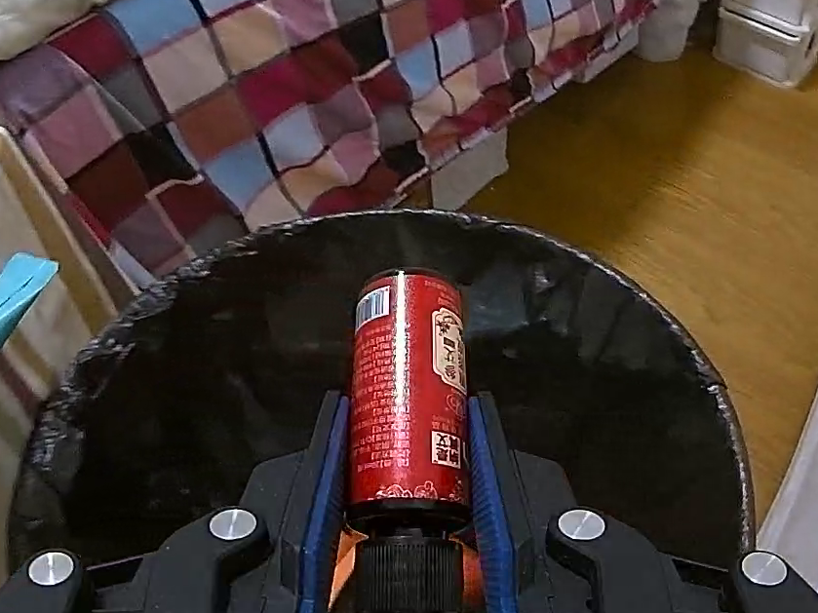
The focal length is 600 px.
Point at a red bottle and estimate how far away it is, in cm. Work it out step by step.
Position in the image: (410, 371)
Edges: (350, 443), (466, 443)
Span in pixels = 466 - 350 = 116 px
True span ≈ 2.1 cm
Depth = focal length × true span / span in pixels = 600 × 2.1 / 116 = 10.9 cm
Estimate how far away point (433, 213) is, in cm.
27.1
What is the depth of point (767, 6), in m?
1.28
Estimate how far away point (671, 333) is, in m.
0.21
